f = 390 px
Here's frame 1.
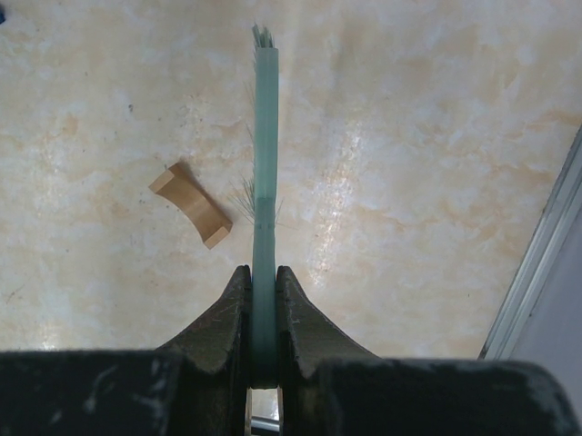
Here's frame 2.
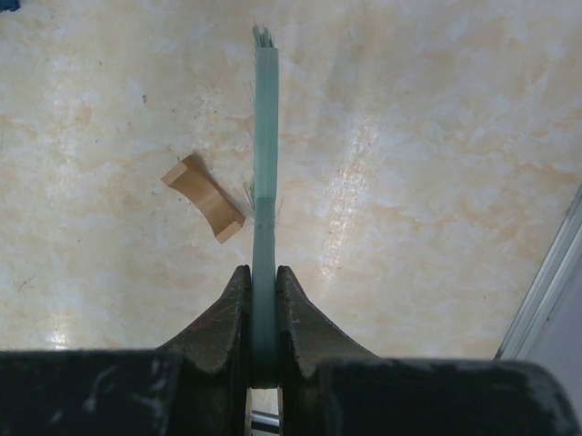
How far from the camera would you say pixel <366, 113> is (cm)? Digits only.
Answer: 32.5
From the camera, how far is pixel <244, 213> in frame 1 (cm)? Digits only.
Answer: 36.0
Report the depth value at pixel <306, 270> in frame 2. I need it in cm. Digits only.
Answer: 37.3
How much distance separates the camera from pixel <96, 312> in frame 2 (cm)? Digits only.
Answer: 39.6
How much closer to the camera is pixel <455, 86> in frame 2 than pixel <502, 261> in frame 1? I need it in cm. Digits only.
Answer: 5.9
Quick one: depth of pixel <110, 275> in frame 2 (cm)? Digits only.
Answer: 38.2
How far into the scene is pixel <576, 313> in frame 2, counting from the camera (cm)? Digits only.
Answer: 38.7
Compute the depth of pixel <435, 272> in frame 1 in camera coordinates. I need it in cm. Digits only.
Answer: 38.0
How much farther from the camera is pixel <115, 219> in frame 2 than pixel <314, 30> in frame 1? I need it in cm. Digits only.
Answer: 4.9
